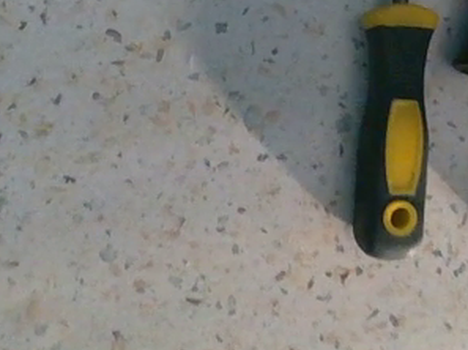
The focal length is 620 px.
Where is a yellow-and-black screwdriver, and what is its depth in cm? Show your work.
Position in the image: (390, 183)
Edge pixels: (362, 22), (435, 26)
Apparent size = sqrt((435 - 362)^2 + (26 - 22)^2) = 73 px
Real size ≈ 1.7 cm
Depth = focal length * real size / apparent size = 620 * 1.7 / 73 = 14.4 cm
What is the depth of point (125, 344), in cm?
15.4
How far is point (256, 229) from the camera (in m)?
0.155
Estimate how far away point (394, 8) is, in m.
0.143
